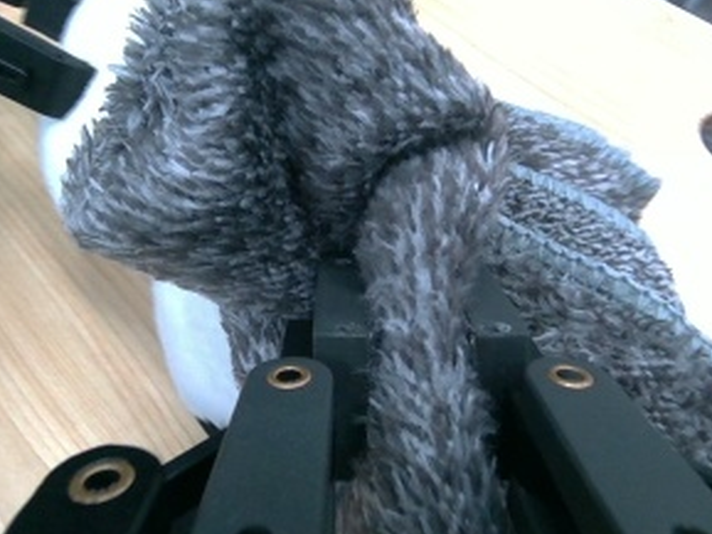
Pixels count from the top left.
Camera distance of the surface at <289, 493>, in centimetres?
approximately 5.4 centimetres
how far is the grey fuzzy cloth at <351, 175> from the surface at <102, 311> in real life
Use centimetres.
approximately 19.8 centimetres
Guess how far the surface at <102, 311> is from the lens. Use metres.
approximately 0.247 metres
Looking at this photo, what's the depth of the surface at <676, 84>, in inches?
approximately 13.0 inches
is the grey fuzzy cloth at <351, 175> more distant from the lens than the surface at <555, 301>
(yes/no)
no
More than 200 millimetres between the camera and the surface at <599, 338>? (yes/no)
no
